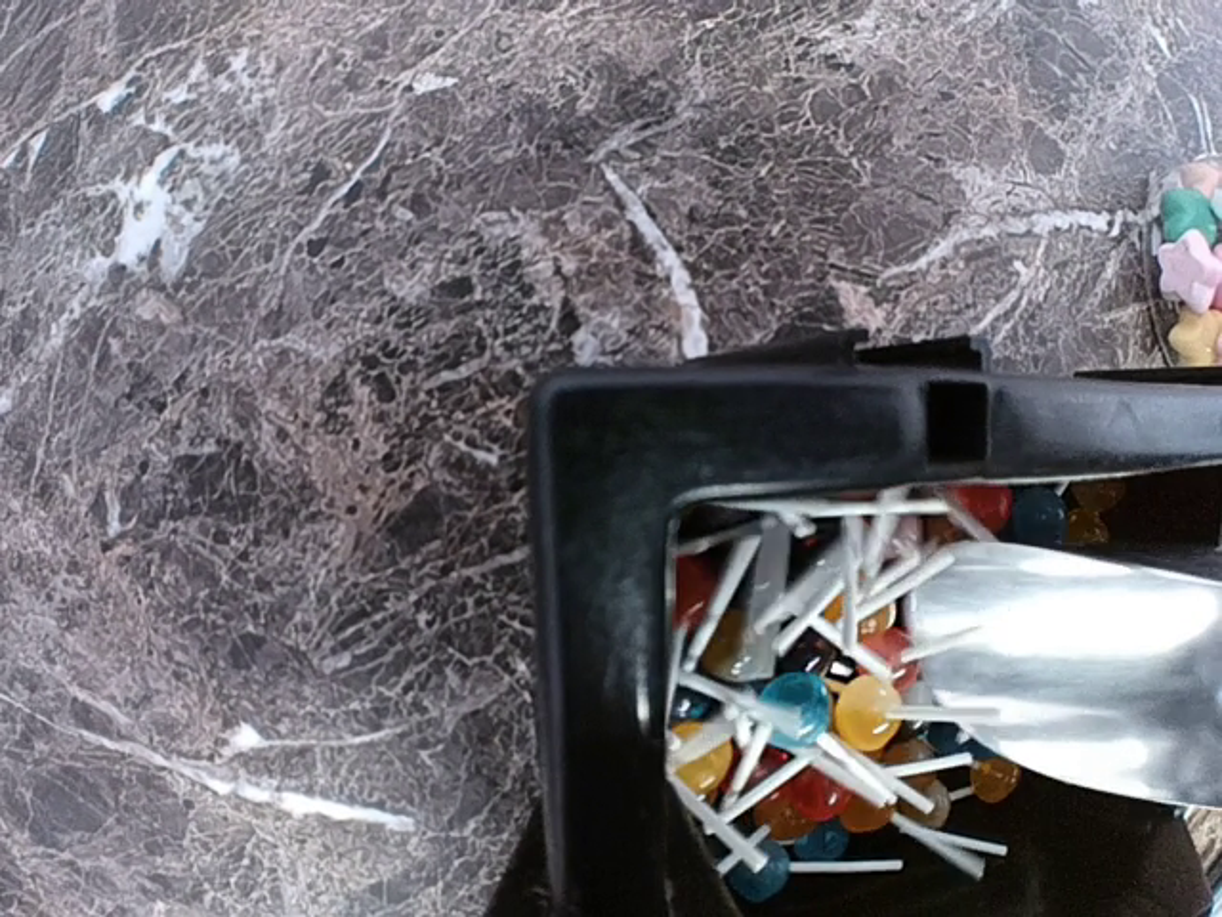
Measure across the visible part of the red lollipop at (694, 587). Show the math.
Physical span ≈ 1.2 cm
Endpoints: (692, 629), (696, 559)
Span in the image = √((696 - 692)² + (629 - 559)²) = 70 px
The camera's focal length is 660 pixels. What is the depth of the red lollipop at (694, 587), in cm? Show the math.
Depth = focal length × physical span / span in the image = 660 × 1.2 / 70 = 11.3 cm
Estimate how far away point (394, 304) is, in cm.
11.8
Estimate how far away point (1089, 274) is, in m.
0.142
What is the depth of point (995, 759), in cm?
13.1
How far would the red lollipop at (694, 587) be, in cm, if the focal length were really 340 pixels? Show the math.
Depth = focal length × physical span / span in the image = 340 × 1.2 / 70 = 5.8 cm
